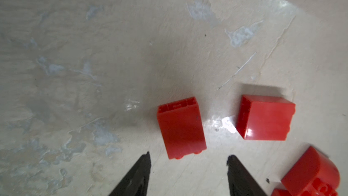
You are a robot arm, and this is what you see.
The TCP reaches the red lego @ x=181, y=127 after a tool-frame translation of 1 centimeter left, 1 centimeter up and 2 centimeters forward.
